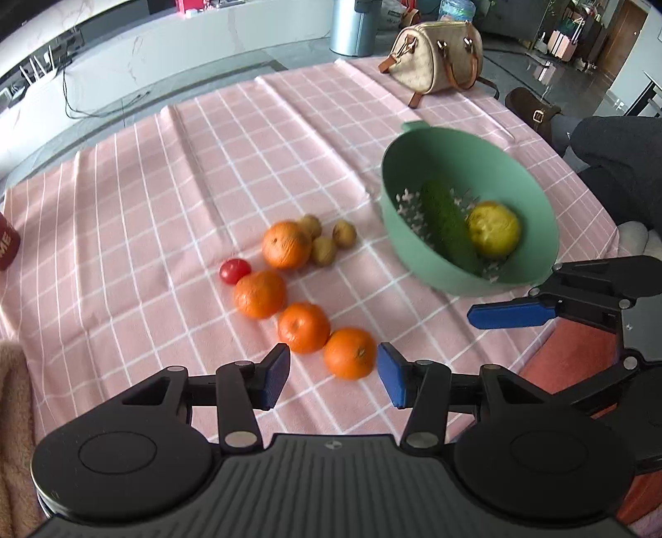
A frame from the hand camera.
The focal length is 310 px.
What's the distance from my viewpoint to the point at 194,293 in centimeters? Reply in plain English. The point at 194,293 sits 27.0 centimetres from the camera.
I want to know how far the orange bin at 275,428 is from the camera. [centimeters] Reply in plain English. I can't spot any orange bin.
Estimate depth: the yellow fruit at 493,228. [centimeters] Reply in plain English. In camera coordinates, the yellow fruit at 493,228 has a depth of 27.0 centimetres.
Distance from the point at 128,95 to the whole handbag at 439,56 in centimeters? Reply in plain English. The 3D distance between the whole handbag at 439,56 and the point at 128,95 comes to 146.9 centimetres.
